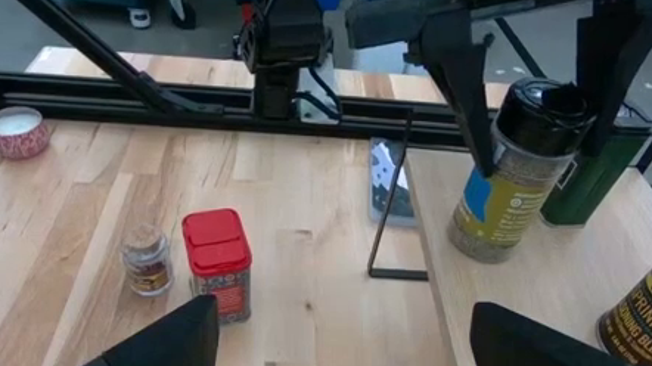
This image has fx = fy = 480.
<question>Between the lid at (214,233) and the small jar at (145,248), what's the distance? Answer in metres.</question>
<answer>roughly 0.064 metres</answer>
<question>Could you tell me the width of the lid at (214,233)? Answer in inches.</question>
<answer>roughly 1.9 inches</answer>
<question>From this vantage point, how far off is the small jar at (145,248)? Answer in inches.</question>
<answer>roughly 15.7 inches</answer>
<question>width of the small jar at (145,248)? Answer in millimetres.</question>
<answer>roughly 38 millimetres</answer>
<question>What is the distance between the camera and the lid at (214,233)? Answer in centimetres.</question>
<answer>roughly 38.5 centimetres</answer>
